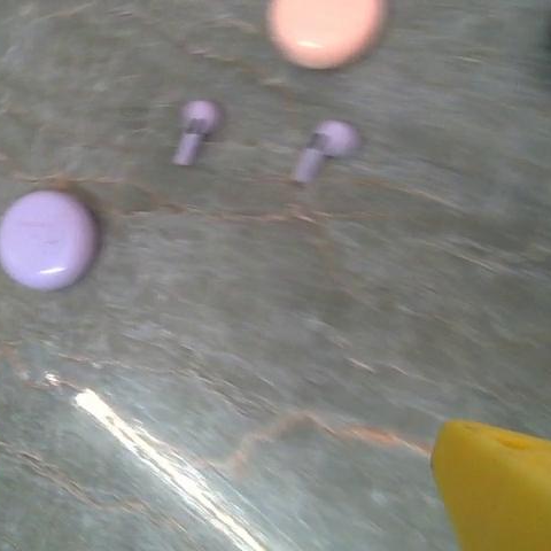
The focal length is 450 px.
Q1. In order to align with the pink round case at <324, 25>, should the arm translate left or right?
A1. Right

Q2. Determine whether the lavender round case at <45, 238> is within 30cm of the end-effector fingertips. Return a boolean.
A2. True

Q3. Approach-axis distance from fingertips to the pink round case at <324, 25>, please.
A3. 15.9cm

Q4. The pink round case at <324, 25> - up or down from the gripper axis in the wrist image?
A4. Up

